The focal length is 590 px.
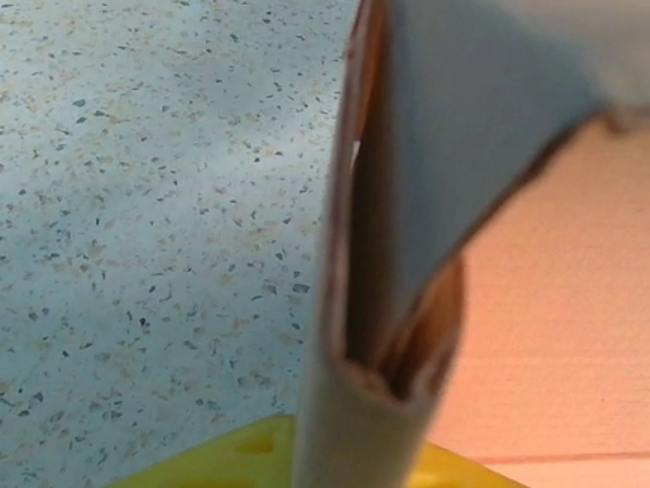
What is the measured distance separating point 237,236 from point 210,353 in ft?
0.131

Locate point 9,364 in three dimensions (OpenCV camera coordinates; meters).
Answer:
(-0.078, 0.030, 0.142)

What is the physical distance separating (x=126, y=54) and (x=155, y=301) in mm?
113

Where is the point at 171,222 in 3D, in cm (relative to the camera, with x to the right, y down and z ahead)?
(-4.7, -0.6, 17.7)

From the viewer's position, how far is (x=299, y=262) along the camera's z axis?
0.176 metres

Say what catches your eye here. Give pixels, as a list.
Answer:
- paper box [427, 173]

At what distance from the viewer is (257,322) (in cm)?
16.1

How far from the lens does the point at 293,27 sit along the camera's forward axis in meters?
0.252

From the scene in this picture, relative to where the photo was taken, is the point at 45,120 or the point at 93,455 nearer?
the point at 93,455

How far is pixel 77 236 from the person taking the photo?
0.551ft

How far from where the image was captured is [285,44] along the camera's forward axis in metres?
0.244

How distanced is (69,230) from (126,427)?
0.063 m

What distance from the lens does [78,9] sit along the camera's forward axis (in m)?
0.235

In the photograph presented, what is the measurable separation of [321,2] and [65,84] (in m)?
0.124

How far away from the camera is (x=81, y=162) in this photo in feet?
0.607

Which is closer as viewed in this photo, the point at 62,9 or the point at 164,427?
the point at 164,427

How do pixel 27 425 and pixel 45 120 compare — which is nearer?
pixel 27 425

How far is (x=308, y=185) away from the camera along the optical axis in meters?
0.196
